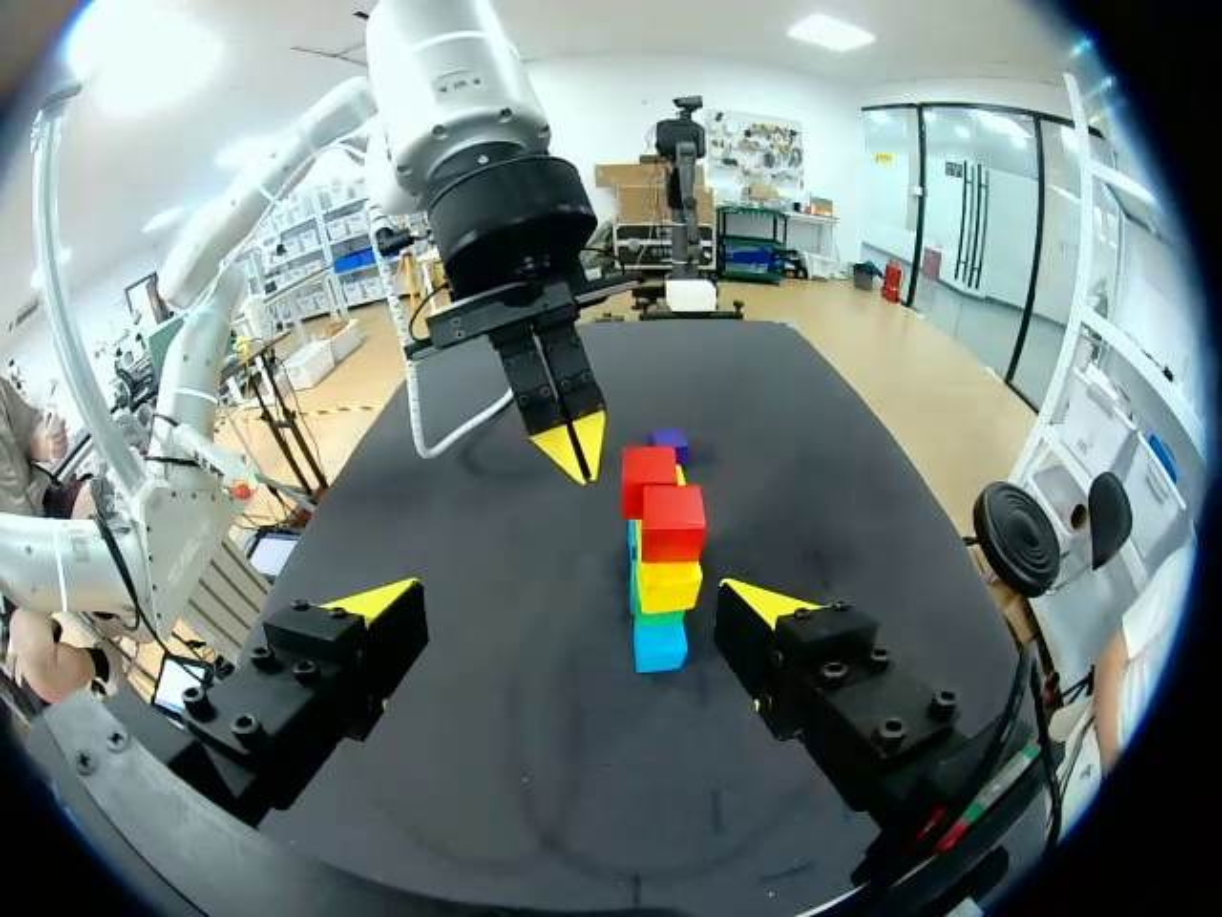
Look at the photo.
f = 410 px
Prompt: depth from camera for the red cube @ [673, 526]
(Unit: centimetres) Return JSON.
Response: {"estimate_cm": 18.7}

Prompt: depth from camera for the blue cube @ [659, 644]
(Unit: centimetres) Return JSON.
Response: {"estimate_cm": 22.0}

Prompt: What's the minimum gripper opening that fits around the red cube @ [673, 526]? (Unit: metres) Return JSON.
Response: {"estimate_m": 0.031}

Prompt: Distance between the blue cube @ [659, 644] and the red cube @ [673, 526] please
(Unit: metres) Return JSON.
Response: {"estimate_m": 0.088}

